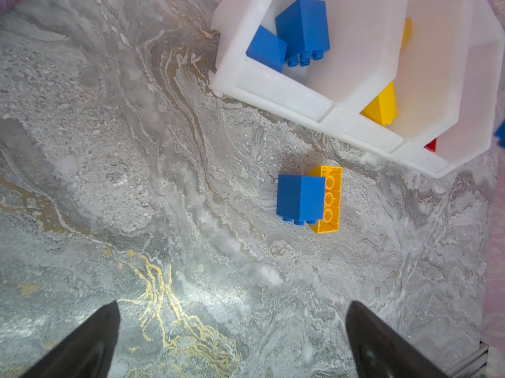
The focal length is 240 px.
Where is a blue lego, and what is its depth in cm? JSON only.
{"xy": [301, 191], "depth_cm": 20.9}
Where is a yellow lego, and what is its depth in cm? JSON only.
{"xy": [329, 224], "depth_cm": 24.9}
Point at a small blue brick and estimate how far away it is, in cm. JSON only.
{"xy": [266, 50], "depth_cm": 19.7}
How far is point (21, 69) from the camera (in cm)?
13.8
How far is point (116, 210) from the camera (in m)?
0.167
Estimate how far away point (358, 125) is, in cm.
22.6
